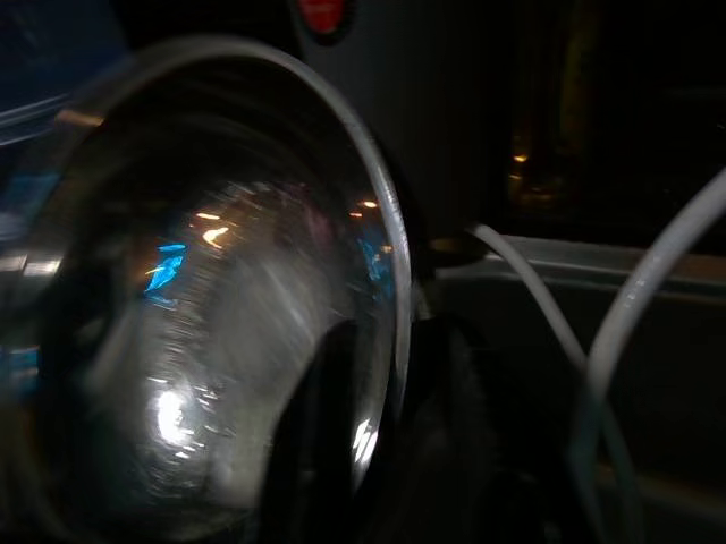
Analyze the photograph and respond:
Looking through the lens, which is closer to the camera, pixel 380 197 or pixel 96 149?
pixel 380 197

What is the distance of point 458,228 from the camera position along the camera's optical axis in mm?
301

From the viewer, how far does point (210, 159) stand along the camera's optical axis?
164 mm

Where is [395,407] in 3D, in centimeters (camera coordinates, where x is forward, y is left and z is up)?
(8.7, -0.6, -2.7)

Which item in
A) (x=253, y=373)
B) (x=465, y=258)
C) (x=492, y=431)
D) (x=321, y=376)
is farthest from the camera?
(x=465, y=258)

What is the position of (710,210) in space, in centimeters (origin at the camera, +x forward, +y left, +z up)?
(17.6, -13.4, 2.2)

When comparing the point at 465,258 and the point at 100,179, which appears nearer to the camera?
the point at 100,179

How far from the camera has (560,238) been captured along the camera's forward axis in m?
0.340

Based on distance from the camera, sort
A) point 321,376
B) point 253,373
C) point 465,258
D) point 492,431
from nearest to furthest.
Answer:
point 492,431
point 321,376
point 253,373
point 465,258

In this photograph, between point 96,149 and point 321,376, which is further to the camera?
point 96,149

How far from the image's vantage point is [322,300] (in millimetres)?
132

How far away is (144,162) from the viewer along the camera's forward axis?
0.560ft

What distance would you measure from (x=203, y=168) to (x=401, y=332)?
0.383ft

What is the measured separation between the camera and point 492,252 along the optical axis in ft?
1.039

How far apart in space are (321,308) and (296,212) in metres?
0.033

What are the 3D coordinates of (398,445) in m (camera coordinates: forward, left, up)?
(0.085, -0.007, -0.033)

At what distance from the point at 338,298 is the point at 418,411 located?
1.85 inches

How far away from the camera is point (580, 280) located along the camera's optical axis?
0.326 m

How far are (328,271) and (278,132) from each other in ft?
0.145

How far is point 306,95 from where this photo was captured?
4.39 inches

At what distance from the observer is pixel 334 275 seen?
13.2 centimetres

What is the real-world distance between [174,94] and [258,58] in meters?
0.041
